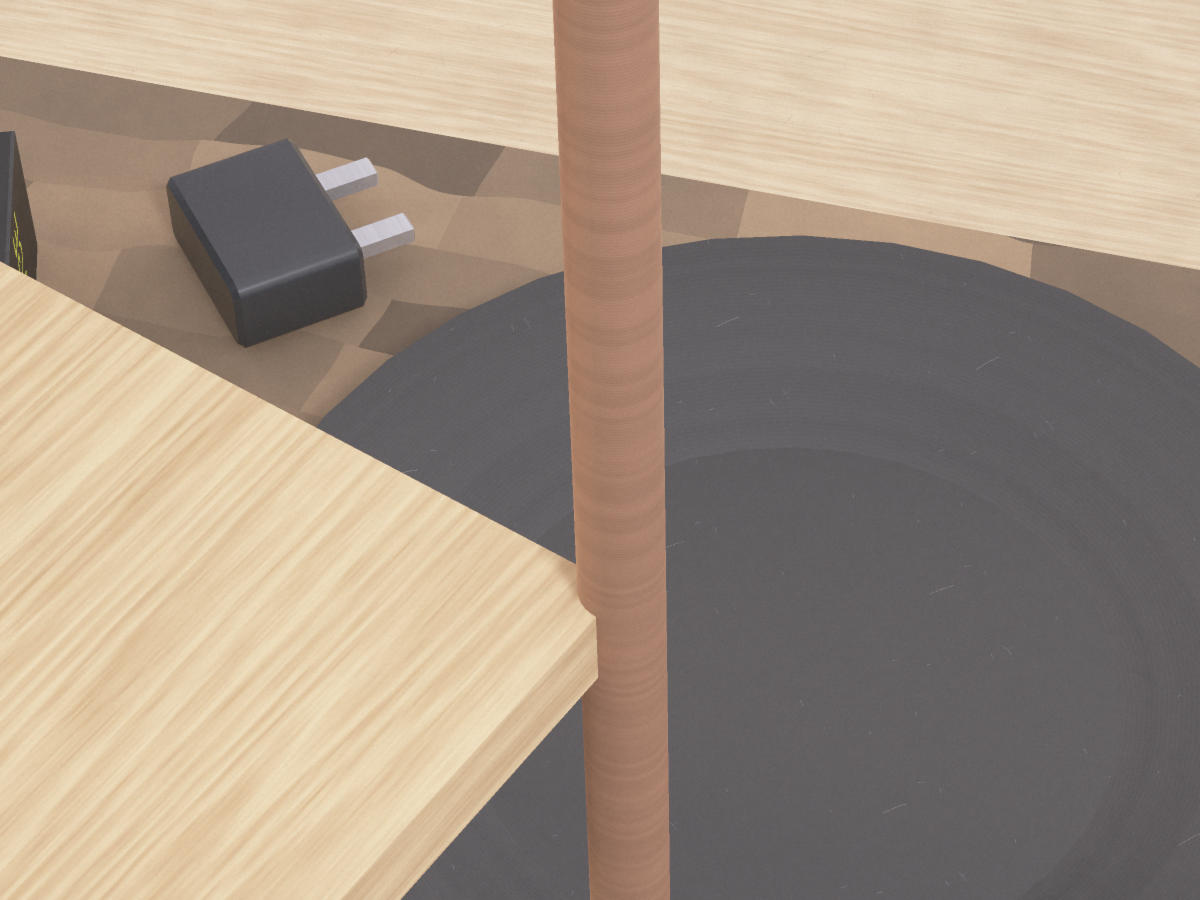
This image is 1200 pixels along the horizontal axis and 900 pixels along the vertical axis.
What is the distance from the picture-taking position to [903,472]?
778 mm

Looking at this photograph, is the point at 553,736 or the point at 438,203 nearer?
the point at 553,736

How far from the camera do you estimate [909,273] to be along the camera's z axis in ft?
2.621

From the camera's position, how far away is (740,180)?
173.5 centimetres

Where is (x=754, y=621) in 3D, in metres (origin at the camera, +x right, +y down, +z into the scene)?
(0.034, 0.037, 0.750)

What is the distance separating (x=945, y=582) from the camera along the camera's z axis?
0.756 metres

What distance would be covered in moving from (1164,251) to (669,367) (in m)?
0.943

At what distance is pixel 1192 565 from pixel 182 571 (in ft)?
1.229

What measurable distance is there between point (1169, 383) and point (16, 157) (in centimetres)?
27.3

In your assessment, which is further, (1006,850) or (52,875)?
(1006,850)

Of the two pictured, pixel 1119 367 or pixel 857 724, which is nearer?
pixel 857 724

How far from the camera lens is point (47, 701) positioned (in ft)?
1.333

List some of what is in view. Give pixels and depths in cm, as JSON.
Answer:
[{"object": "charger", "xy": [277, 238], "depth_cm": 80.9}]

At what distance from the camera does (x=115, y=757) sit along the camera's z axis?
0.400 metres

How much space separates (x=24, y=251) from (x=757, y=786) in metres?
0.225

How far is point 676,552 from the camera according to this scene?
0.763m

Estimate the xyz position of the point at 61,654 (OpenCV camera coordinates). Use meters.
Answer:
(-0.064, 0.024, 0.411)

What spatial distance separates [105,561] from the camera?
1.381 ft
